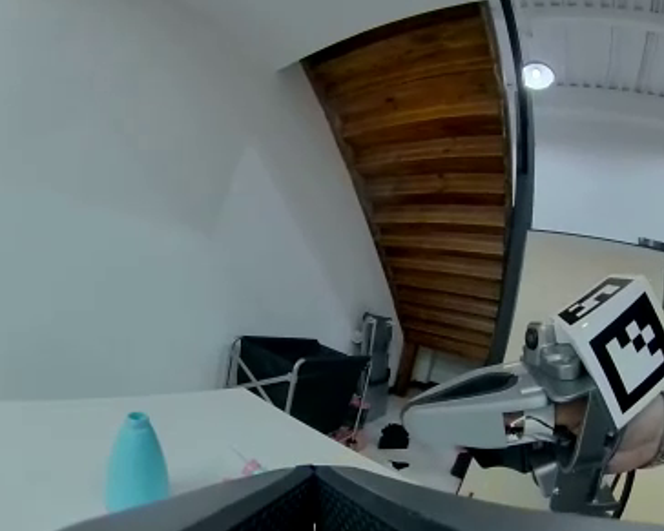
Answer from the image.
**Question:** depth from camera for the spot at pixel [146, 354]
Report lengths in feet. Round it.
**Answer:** 4 feet

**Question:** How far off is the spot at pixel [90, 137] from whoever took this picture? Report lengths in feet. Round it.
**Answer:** 3 feet

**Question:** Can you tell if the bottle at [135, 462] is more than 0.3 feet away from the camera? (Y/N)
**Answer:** Y

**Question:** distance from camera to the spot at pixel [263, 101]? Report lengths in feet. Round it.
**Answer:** 5 feet

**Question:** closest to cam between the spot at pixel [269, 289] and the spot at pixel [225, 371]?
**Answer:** the spot at pixel [225, 371]

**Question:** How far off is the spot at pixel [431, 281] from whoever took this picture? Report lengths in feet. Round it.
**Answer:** 9 feet

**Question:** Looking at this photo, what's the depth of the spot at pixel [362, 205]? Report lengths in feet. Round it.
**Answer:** 8 feet

